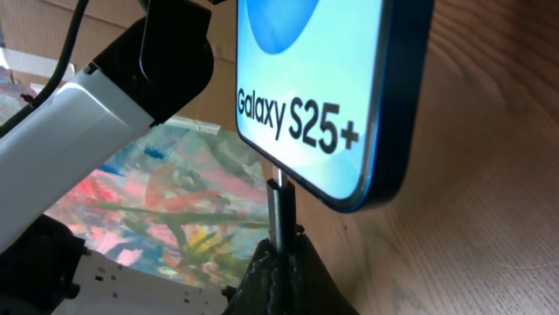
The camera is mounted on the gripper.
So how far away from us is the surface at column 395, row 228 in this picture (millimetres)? About 347 mm
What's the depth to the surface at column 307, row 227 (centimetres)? About 52.6 cm
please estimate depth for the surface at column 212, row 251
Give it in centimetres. About 134.3 cm
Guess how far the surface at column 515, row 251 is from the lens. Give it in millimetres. About 235 mm
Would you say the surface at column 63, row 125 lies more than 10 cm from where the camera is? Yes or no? Yes
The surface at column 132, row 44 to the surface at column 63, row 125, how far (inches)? About 2.8 in
